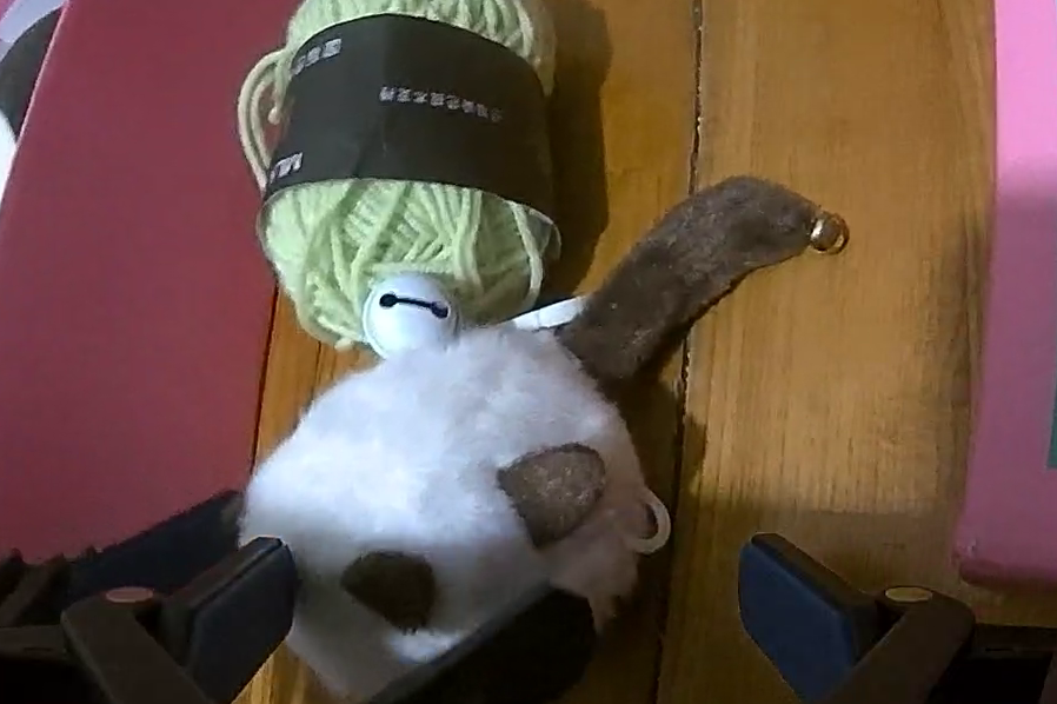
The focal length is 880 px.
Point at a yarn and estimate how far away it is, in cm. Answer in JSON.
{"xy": [332, 238], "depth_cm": 19.4}
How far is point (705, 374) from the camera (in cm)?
20.3
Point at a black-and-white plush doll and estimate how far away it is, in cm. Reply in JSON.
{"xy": [469, 471], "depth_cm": 15.6}
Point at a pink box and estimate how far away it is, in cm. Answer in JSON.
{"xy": [90, 403], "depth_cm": 25.3}
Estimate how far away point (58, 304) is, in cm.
24.8
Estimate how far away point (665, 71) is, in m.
0.23
